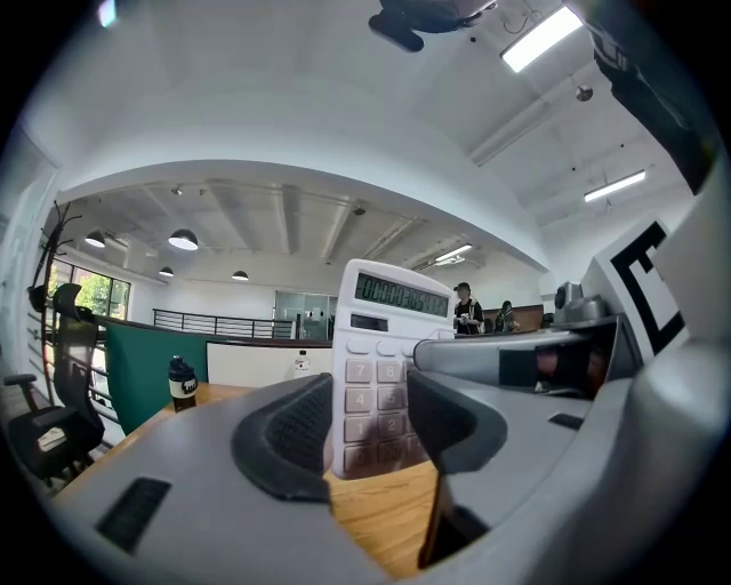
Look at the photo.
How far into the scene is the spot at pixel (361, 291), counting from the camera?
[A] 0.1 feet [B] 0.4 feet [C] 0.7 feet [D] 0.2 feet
B
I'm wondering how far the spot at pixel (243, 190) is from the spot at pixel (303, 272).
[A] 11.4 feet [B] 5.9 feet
A
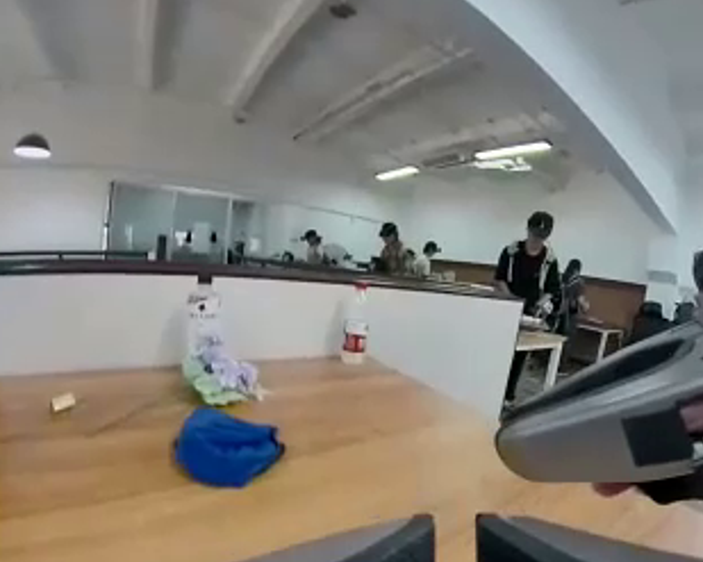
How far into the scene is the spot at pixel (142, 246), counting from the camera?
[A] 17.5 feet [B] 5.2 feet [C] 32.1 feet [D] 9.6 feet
A
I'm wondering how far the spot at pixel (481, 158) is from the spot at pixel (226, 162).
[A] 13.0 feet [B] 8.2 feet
A
